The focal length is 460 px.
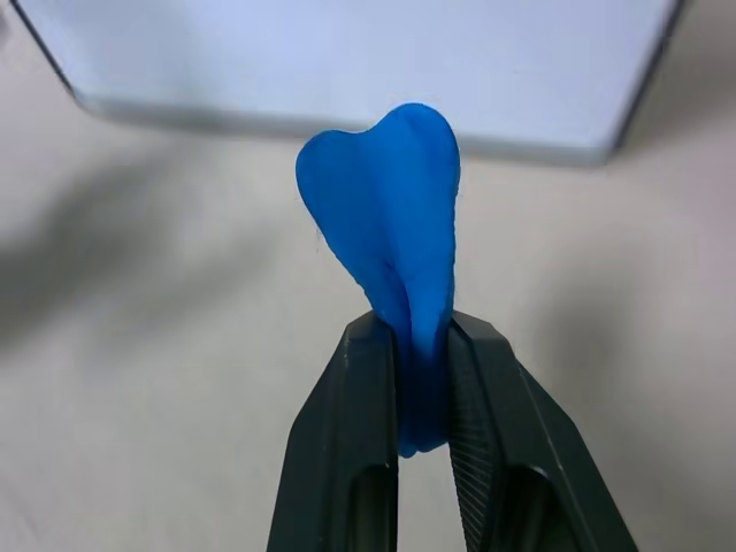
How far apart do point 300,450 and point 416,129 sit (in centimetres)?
6.7

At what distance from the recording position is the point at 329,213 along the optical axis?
0.095 metres

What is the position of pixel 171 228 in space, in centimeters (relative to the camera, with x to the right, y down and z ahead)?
(-9.7, -2.4, 23.2)

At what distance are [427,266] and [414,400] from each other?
0.025 meters

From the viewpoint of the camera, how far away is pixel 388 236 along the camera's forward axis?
9.1cm

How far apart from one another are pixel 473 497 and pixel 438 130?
0.228ft

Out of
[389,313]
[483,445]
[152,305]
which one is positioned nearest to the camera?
[483,445]

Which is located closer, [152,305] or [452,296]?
[452,296]

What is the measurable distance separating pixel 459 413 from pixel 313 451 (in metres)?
0.026

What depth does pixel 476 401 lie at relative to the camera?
68 millimetres

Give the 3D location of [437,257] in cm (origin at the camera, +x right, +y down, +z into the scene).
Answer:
(1.4, -0.4, 8.7)

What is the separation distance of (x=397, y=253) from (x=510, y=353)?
2.9 centimetres

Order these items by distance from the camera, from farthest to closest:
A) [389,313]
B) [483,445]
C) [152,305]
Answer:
[152,305], [389,313], [483,445]

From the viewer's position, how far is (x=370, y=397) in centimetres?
6.6

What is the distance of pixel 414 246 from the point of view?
0.089 m

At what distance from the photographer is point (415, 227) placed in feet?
0.293

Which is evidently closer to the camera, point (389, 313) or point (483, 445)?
point (483, 445)

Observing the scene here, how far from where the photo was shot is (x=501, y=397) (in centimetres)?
6.7

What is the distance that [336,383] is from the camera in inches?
2.77

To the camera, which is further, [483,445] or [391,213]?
[391,213]

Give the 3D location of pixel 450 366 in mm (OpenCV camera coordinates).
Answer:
(16, 16, 81)

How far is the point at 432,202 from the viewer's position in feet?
0.295
